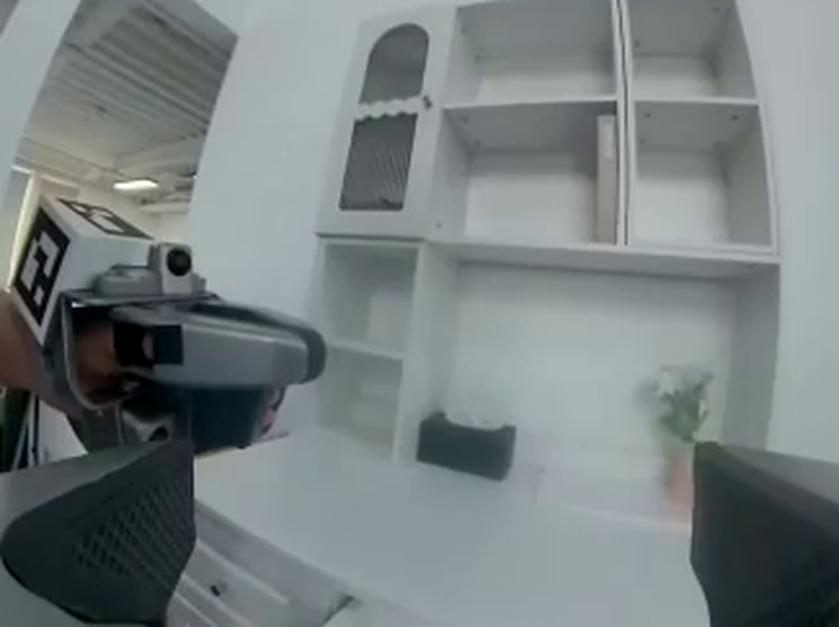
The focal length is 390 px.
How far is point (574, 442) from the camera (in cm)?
85.3
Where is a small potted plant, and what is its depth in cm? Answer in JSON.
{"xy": [677, 421], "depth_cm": 68.7}
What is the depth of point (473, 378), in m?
0.98
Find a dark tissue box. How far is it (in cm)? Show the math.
Location: (463, 442)
Edge pixels: (419, 434), (513, 455)
Apparent size = sqrt((513 - 419)**2 + (455 - 434)**2) = 96 px
Actual size ~ 21.2 cm
Depth = focal length * actual size / apparent size = 390 * 21.2 / 96 = 86.1 cm
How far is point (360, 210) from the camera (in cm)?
88.5
